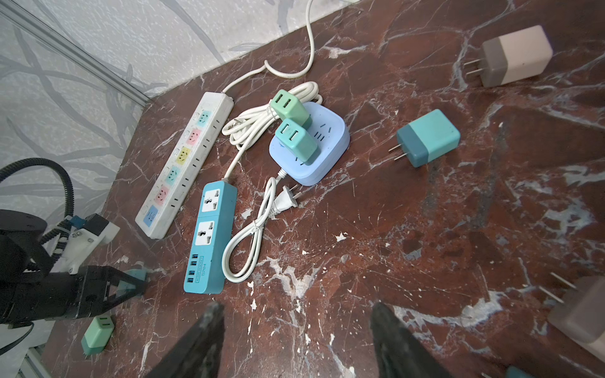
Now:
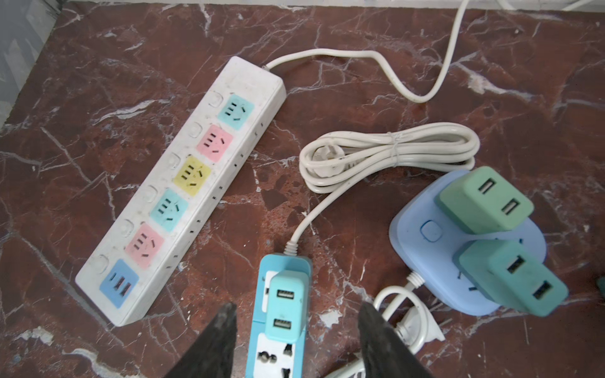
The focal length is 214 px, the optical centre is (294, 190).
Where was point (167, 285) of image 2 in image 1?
[174, 219]
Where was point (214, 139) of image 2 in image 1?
[193, 135]
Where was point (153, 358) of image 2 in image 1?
[166, 258]
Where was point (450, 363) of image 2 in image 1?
[307, 220]
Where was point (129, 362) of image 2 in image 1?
[156, 262]
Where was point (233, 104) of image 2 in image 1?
[203, 115]
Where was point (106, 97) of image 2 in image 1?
[158, 137]
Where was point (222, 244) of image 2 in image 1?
[199, 191]
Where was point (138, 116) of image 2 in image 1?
[170, 141]
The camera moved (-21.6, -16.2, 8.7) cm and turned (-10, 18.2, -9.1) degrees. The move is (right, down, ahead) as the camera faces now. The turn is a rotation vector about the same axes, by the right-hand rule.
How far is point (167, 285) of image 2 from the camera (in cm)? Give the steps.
Match in image 1: (174, 219)
Lens distortion: small
Corrected for the turn = (174, 219) rotated by (10, -18.2, 9.1) degrees = (60, 153)
Shift in y = 153 - 285 = -132 px
Pixels from centre = 153 - 190 = -37 px
Depth = (focal length * move down - pixels from centre * move ahead) / shift = (214 * (-16.2) - (-37) * 8.7) / (-132) = (-3466.8 - (-321.9)) / (-132) = -3144.9 / (-132) = 23.8 cm
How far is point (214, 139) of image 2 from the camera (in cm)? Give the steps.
Match in image 1: (193, 135)
Lens distortion: small
Corrected for the turn = (193, 135) rotated by (10, -18.2, 9.1) degrees = (95, 45)
Shift in x = 95 - 214 = -119 px
Pixels from centre = 95 - 294 = -199 px
Depth = (focal length * move right - pixels from centre * move ahead) / shift = (214 * (-21.6) - (-199) * 8.7) / (-119) = (-4622.4 - (-1731.3)) / (-119) = -2891.1 / (-119) = 24.3 cm
